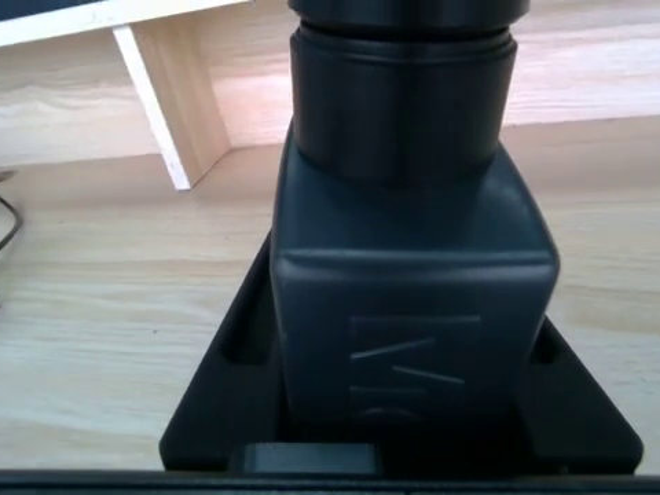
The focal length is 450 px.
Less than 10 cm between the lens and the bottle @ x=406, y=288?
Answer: yep
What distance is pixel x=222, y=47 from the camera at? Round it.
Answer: Pixel x=222, y=47 lies at roughly 48 cm from the camera.
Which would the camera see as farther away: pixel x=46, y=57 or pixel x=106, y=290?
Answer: Out of pixel x=46, y=57 and pixel x=106, y=290, the one further from the camera is pixel x=46, y=57.
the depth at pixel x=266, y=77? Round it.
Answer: The distance from the camera to pixel x=266, y=77 is 48 cm.
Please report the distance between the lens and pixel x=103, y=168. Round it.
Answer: From the lens, pixel x=103, y=168 is about 58 cm away.
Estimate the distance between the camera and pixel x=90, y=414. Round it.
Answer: Measured from the camera, pixel x=90, y=414 is 25 cm away.
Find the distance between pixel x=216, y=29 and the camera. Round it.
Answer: The depth at pixel x=216, y=29 is 47 cm.
